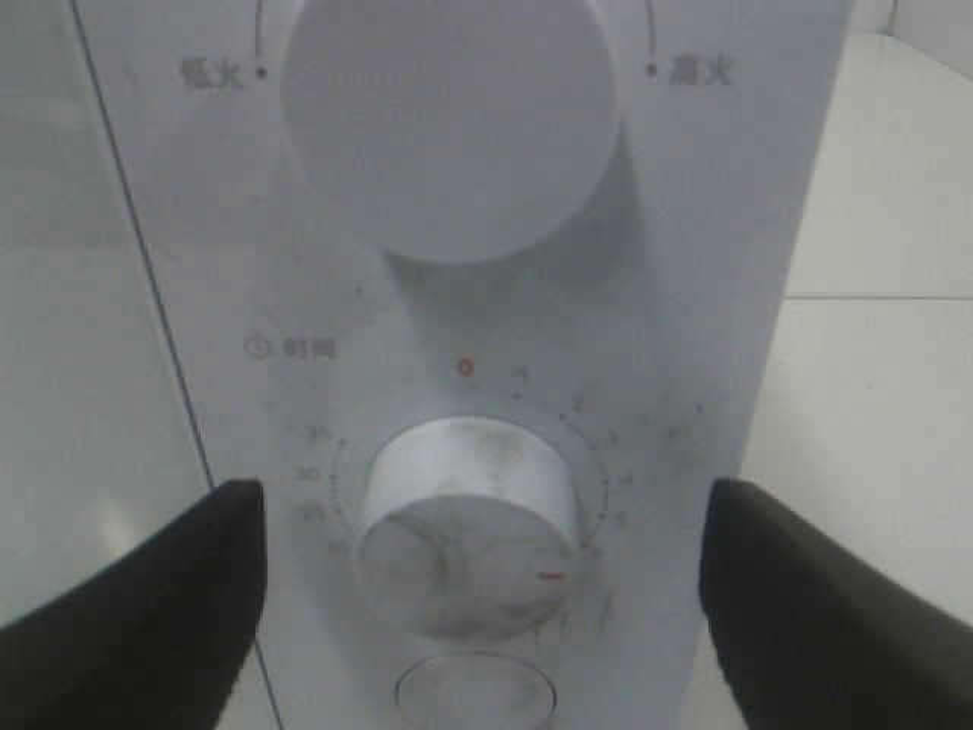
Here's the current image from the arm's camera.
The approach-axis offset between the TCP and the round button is 3 cm.
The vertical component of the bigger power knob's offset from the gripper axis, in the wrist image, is 6 cm up.
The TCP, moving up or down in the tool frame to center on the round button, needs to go 6 cm down.
